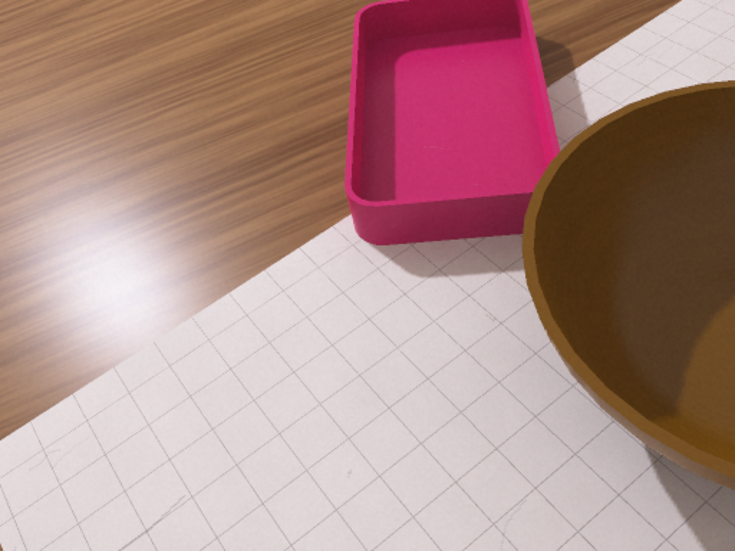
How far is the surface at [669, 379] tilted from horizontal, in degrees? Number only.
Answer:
6
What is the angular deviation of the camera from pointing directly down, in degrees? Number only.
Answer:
40
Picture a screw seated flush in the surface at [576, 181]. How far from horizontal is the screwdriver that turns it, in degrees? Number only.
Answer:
20
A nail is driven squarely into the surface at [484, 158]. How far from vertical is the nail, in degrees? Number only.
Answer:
0
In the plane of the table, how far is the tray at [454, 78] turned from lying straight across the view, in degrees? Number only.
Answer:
89
